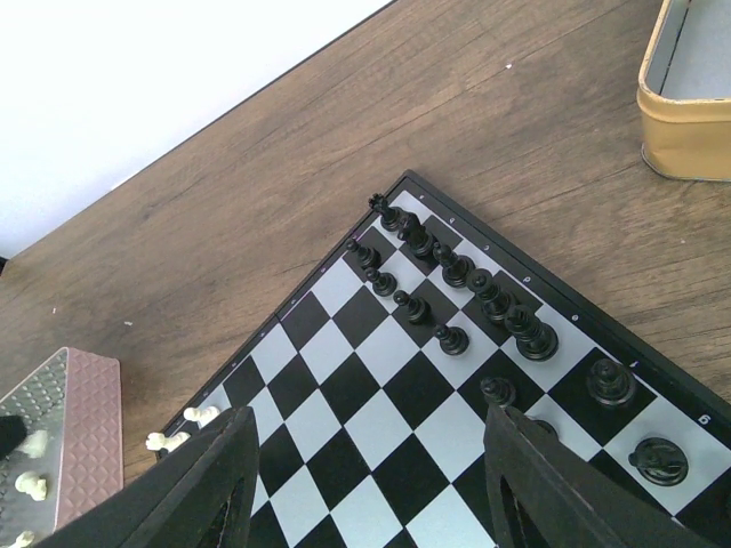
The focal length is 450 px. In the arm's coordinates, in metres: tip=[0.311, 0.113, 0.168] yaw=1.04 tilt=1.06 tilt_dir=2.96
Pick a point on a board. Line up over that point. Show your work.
Board: pixel (371, 416)
Going straight down, the gripper lands at: (540, 486)
Error right in the image ≈ -0.082 m
Error up in the image ≈ 0.037 m
Image right, in the arm's axes = (cos(yaw), sin(yaw)) = (cos(1.04), sin(1.04)) = (0.506, 0.862)
Image up, in the arm's axes = (-sin(yaw), cos(yaw)) = (-0.862, 0.506)
Move = error right * image right + error up * image up = -0.082 * (0.506, 0.862) + 0.037 * (-0.862, 0.506) = (-0.073, -0.052) m
Target = tip + move = (0.311, 0.113) + (-0.073, -0.052) = (0.238, 0.061) m
Distance to move = sqrt((-0.073)^2 + (-0.052)^2) = 0.090 m
Already lined up (within 0.02 m)? 0.090 >= 0.02, so no
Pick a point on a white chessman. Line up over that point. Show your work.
White chessman: pixel (194, 413)
Going straight down, the gripper lands at: (540, 486)
Error right in the image ≈ -0.209 m
Error up in the image ≈ 0.048 m
Image right, in the arm's axes = (cos(yaw), sin(yaw)) = (cos(1.04), sin(1.04)) = (0.506, 0.862)
Image up, in the arm's axes = (-sin(yaw), cos(yaw)) = (-0.862, 0.506)
Move = error right * image right + error up * image up = -0.209 * (0.506, 0.862) + 0.048 * (-0.862, 0.506) = (-0.147, -0.156) m
Target = tip + move = (0.311, 0.113) + (-0.147, -0.156) = (0.164, -0.043) m
Distance to move = sqrt((-0.147)^2 + (-0.156)^2) = 0.214 m
Already lined up (within 0.02 m)? 0.214 >= 0.02, so no
